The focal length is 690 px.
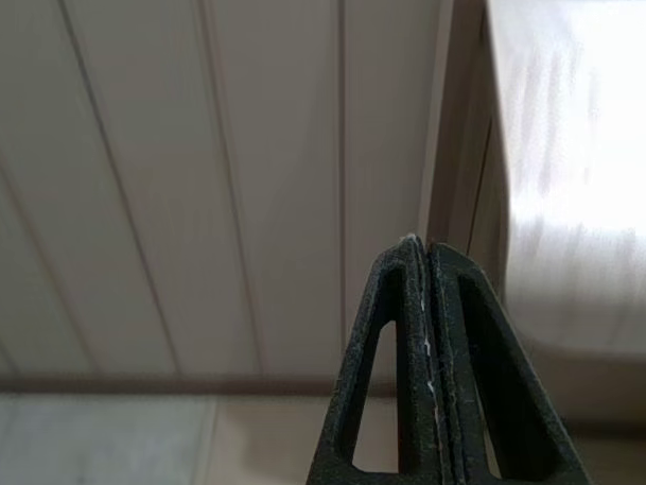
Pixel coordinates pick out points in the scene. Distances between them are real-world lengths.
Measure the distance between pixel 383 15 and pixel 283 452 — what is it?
0.681 metres

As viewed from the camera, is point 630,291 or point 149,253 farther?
point 149,253

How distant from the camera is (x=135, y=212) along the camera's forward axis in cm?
82.3

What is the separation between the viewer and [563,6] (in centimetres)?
37.0

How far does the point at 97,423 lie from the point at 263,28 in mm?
735

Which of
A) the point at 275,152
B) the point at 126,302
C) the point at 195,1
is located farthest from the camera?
the point at 126,302

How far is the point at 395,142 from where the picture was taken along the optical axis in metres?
0.704

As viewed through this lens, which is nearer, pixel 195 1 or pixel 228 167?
pixel 195 1

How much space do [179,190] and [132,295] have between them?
234 millimetres

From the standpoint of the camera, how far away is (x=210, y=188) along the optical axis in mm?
779

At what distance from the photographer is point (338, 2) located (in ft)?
1.941

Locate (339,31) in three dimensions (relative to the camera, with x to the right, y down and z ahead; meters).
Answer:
(0.016, -0.183, 0.613)

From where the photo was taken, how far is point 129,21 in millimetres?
640

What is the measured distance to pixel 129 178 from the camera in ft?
2.578

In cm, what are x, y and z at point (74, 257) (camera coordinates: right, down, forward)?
(-31.5, 2.0, 90.2)

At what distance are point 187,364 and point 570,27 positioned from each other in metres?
0.860

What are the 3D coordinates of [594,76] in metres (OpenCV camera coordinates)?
(0.130, -0.079, 0.327)

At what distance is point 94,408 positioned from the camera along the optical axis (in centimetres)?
111.2

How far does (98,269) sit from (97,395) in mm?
307

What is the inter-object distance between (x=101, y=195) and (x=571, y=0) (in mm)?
591

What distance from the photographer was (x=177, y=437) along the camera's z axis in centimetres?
106.5

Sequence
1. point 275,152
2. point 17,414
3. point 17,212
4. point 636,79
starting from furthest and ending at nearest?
point 17,414
point 17,212
point 275,152
point 636,79

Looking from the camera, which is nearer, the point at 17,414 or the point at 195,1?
the point at 195,1
